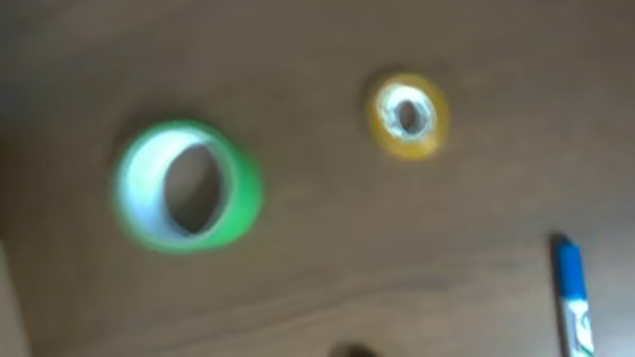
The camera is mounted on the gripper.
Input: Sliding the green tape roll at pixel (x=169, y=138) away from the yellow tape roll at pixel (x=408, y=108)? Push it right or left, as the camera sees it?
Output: left
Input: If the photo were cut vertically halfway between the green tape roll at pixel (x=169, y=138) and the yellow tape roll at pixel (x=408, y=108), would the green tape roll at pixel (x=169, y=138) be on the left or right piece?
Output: left
